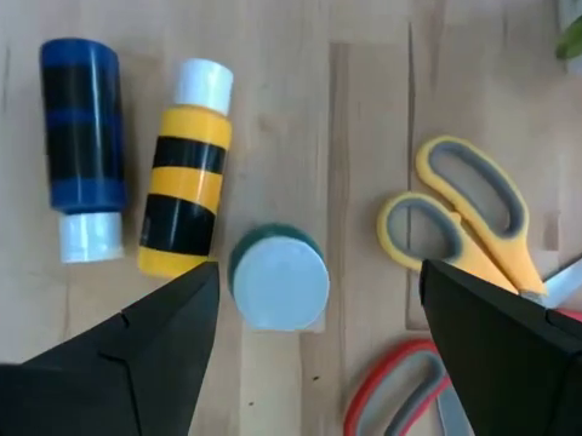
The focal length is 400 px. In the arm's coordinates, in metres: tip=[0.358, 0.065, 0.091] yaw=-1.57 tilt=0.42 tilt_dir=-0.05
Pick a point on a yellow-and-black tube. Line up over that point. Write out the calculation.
Yellow-and-black tube: at (187, 182)
Where the gripper would land: (328, 283)
Offset right in the picture ≈ -0.054 m
Offset up in the picture ≈ 0.037 m
Picture right, in the arm's axes = (cos(yaw), sin(yaw)) = (cos(-1.57), sin(-1.57)) = (0.001, -1.000)
Picture up, in the arm's axes = (-sin(yaw), cos(yaw)) = (1.000, 0.001)
Move = offset right · picture right + offset up · picture up = -0.054 · (0.001, -1.000) + 0.037 · (1.000, 0.001) = (0.037, 0.054) m
Goal = tip + move = (0.358, 0.065) + (0.037, 0.054) = (0.395, 0.119) m
Length of the move = √(0.037² + 0.054²) = 0.065 m
Already lined up (within 0.02 m)? 0.065 ≥ 0.02, so no
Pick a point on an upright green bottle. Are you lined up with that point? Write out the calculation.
Upright green bottle: at (279, 279)
Where the gripper would land: (328, 283)
Offset right in the picture ≈ -0.014 m
Offset up in the picture ≈ 0.002 m
Picture right, in the arm's axes = (cos(yaw), sin(yaw)) = (cos(-1.57), sin(-1.57)) = (0.001, -1.000)
Picture up, in the arm's axes = (-sin(yaw), cos(yaw)) = (1.000, 0.001)
Move = offset right · picture right + offset up · picture up = -0.014 · (0.001, -1.000) + 0.002 · (1.000, 0.001) = (0.002, 0.014) m
Goal = tip + move = (0.358, 0.065) + (0.002, 0.014) = (0.360, 0.079) m
Length of the move = √(0.002² + 0.014²) = 0.014 m
Lined up (within 0.02 m)? 0.014 < 0.02, so yes
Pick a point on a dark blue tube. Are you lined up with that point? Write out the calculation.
Dark blue tube: at (84, 144)
Where the gripper would land: (328, 283)
Offset right in the picture ≈ -0.100 m
Offset up in the picture ≈ 0.054 m
Picture right, in the arm's axes = (cos(yaw), sin(yaw)) = (cos(-1.57), sin(-1.57)) = (0.001, -1.000)
Picture up, in the arm's axes = (-sin(yaw), cos(yaw)) = (1.000, 0.001)
Move = offset right · picture right + offset up · picture up = -0.100 · (0.001, -1.000) + 0.054 · (1.000, 0.001) = (0.054, 0.100) m
Goal = tip + move = (0.358, 0.065) + (0.054, 0.100) = (0.412, 0.165) m
Length of the move = √(0.054² + 0.100²) = 0.114 m
Lined up (within 0.02 m)? 0.114 ≥ 0.02, so no
